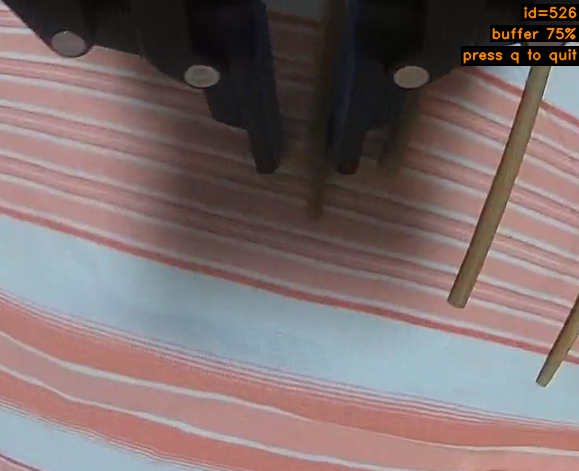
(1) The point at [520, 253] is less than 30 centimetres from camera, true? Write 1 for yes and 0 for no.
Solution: 1
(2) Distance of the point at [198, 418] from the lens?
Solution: approximately 14.1 centimetres
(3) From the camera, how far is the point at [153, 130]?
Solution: approximately 12.4 centimetres
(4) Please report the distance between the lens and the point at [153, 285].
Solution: approximately 13.3 centimetres
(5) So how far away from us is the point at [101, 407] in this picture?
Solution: approximately 14.0 centimetres
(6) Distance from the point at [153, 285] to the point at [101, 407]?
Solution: approximately 5.3 centimetres
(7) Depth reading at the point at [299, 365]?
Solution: approximately 13.8 centimetres
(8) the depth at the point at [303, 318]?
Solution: approximately 13.5 centimetres
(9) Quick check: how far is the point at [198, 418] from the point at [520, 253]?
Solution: approximately 12.3 centimetres
